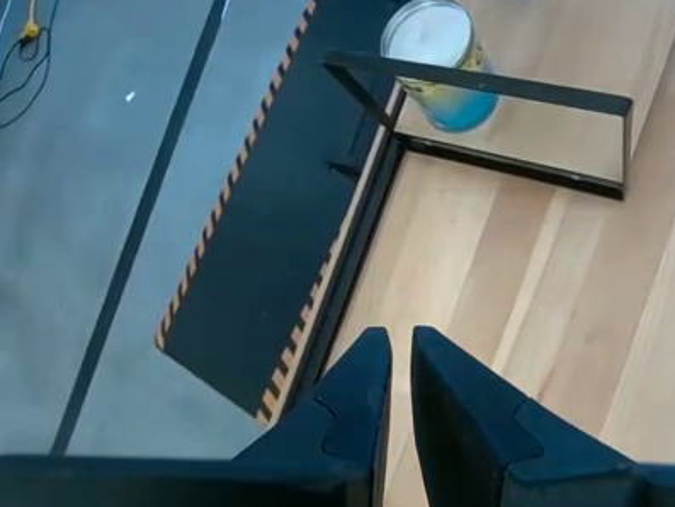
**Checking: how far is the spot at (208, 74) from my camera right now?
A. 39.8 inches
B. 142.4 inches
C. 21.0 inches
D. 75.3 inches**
D.

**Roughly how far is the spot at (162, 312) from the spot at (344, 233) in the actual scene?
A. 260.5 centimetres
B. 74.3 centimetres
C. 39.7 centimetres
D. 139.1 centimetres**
D.

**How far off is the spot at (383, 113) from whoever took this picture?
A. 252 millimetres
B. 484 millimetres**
B.

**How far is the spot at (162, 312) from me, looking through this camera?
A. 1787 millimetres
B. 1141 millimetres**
A.

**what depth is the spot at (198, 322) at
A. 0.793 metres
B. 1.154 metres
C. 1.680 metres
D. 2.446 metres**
C.

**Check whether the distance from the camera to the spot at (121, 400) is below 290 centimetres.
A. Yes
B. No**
A.

